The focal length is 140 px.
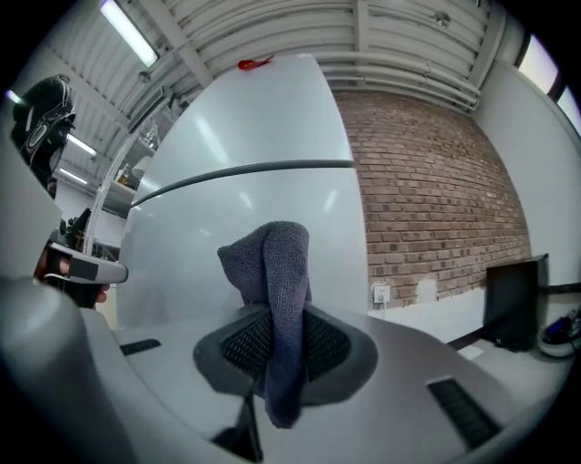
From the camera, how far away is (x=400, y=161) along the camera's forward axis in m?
0.74

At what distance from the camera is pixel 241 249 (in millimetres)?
107

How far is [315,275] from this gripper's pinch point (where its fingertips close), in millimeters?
39

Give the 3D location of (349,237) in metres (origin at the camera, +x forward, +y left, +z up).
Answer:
(0.129, -0.058, -0.003)

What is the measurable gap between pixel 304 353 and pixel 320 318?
40mm

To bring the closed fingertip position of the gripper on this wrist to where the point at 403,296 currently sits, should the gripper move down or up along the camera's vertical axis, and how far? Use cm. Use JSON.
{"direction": "down", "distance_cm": 27.3}

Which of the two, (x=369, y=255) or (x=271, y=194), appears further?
(x=369, y=255)

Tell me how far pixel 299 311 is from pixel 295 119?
26.3cm

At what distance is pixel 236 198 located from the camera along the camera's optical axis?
0.16 metres

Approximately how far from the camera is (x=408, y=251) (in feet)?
2.01

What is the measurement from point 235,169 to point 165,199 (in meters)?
0.15

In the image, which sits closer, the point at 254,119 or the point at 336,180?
the point at 336,180

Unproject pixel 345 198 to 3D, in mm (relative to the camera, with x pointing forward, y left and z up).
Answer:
(138, -60, 38)

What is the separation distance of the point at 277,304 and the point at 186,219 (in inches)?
6.83

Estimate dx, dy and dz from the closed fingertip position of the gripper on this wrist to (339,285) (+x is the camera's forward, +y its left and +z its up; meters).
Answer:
(0.013, -0.054, 0.005)

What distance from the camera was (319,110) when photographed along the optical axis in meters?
0.19

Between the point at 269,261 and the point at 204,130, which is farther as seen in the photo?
the point at 204,130

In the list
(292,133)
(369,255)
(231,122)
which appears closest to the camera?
(292,133)

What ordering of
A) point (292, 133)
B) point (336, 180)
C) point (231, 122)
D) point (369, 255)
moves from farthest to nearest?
point (369, 255), point (231, 122), point (292, 133), point (336, 180)

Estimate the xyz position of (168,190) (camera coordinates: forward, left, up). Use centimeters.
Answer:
(19.7, 22.1, 8.0)

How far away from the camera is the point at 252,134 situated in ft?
0.62

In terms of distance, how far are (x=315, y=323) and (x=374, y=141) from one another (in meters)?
1.23

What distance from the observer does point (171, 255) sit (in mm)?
160

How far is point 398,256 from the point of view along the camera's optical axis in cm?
62.2

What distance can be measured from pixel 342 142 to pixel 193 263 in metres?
0.25

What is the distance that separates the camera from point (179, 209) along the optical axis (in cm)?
17.6

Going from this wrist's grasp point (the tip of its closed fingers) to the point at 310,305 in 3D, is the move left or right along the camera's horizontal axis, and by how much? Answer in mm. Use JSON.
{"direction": "right", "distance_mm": 22}
